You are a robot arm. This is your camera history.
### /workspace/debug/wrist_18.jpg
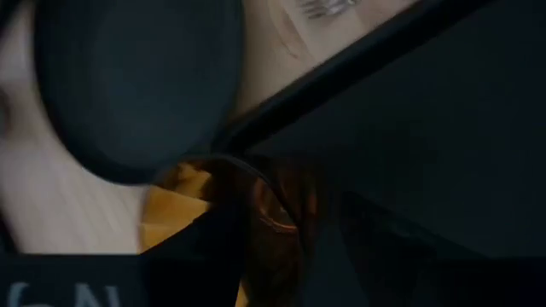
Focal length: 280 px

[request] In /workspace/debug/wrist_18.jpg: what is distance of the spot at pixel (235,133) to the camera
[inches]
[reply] 8.7
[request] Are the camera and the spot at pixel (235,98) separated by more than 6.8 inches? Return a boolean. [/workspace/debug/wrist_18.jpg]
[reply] true
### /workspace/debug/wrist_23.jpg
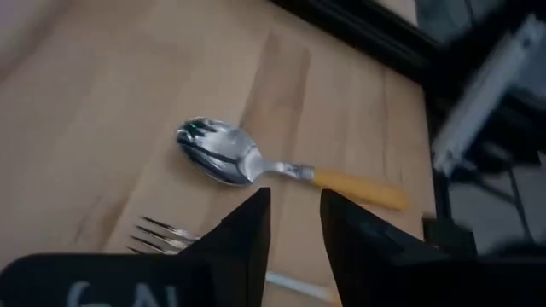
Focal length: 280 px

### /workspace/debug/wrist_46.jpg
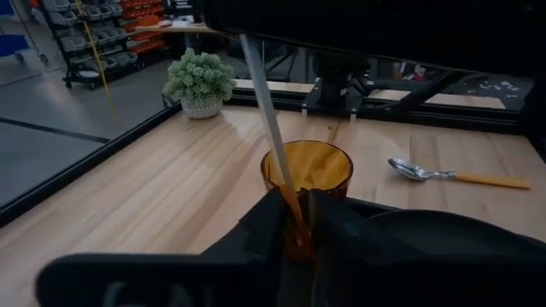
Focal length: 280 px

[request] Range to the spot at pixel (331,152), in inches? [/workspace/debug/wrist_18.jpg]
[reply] 8.1
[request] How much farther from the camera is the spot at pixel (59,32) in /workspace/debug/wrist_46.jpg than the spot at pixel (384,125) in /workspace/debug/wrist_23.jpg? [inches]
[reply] 128.7
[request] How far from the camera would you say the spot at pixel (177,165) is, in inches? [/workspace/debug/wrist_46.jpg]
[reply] 19.7
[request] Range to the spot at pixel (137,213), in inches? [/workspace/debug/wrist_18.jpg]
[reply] 12.0
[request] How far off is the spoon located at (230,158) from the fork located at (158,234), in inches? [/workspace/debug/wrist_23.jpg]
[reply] 2.3
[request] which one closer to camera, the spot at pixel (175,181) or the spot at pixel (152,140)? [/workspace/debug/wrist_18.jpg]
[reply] spot at pixel (175,181)
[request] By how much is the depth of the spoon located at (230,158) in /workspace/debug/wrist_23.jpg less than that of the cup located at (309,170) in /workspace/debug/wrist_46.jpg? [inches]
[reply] 5.5
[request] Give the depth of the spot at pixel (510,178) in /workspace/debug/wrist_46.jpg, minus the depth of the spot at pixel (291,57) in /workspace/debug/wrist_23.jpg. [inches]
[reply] 5.9
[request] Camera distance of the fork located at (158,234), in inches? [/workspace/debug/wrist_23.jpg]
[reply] 6.1
